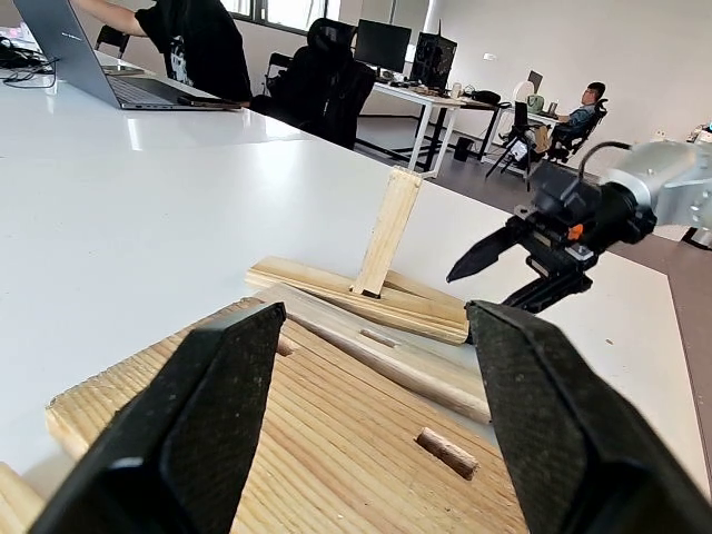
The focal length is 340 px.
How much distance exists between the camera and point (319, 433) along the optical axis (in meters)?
0.181

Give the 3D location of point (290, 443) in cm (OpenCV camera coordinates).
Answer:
(-3.8, 7.9, 17.3)

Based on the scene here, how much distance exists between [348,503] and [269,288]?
184 millimetres

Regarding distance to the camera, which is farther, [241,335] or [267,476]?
[267,476]

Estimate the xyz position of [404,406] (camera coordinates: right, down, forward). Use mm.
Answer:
(25, 75, 212)

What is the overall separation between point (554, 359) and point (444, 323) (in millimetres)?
246

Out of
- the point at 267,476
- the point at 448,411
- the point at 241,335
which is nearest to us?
the point at 241,335

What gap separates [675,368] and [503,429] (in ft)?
1.363

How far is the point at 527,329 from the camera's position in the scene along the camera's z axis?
0.232 feet

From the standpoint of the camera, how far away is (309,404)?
195 millimetres

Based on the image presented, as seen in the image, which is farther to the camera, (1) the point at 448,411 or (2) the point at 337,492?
(1) the point at 448,411

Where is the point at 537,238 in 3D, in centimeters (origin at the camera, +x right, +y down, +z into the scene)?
(14.3, -4.1, 27.9)

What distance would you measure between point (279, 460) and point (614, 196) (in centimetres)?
30.0

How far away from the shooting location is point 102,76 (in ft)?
2.097

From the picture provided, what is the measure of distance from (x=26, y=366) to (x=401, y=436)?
23.7 centimetres

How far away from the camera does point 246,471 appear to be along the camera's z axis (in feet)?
0.250

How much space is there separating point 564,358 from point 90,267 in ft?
1.182

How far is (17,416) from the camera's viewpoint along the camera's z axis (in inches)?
7.23

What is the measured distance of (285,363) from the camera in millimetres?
217

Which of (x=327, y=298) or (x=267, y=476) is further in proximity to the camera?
(x=327, y=298)

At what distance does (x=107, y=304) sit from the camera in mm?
265

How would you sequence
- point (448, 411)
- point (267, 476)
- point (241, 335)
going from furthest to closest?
point (448, 411) → point (267, 476) → point (241, 335)

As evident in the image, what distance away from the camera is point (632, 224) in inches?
10.43
